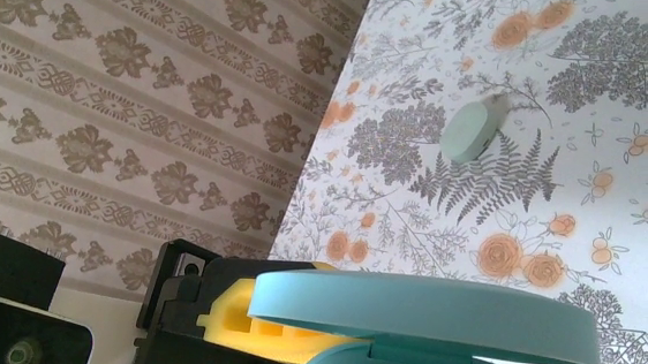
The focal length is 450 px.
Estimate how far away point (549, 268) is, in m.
0.36
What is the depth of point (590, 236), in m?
0.34
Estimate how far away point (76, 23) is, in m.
0.57
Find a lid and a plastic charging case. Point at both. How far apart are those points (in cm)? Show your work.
Lid: at (449, 317), depth ≈ 6.4 cm
Plastic charging case: at (423, 326), depth ≈ 6.5 cm
Gap across the image ≈ 0.4 cm
Depth gap = 6.5 − 6.4 = 0.1 cm
Total distance = √(gap across the image² + depth gap²) = √(0.4² + 0.1²) = 0.4 cm
